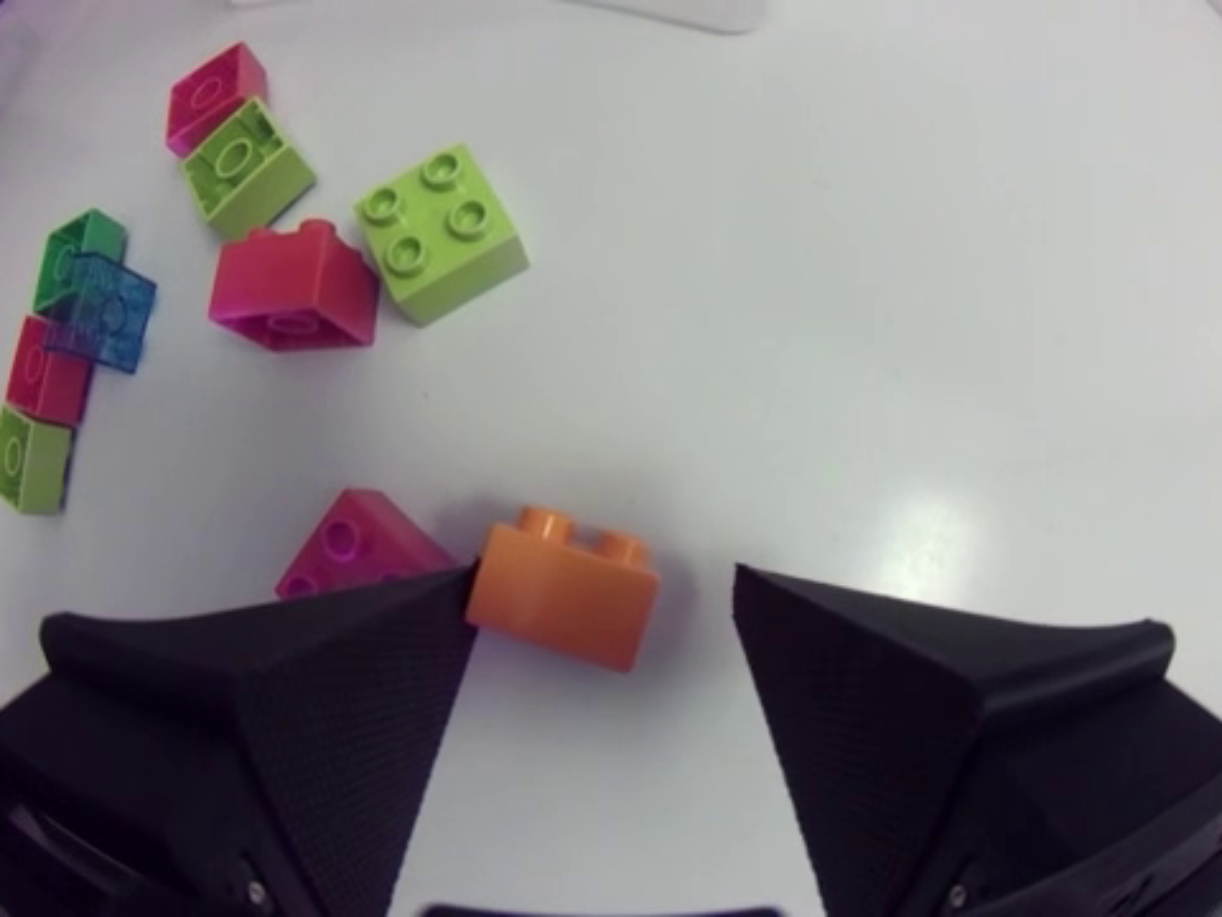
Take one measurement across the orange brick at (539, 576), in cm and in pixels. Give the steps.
Physical size ~ 3.4 cm
Endpoints: (479, 556), (650, 613)
Apparent size = sqrt((650 - 479)**2 + (613 - 556)**2) = 180 px
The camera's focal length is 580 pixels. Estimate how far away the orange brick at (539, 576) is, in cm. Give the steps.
Distance from the camera = focal length * physical size / apparent size = 580 * 3.4 / 180 = 11.0 cm
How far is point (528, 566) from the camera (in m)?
0.104
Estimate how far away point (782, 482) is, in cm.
13.1
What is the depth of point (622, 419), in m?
0.134
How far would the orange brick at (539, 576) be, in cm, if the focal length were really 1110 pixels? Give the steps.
Distance from the camera = focal length * physical size / apparent size = 1110 * 3.4 / 180 = 21.0 cm
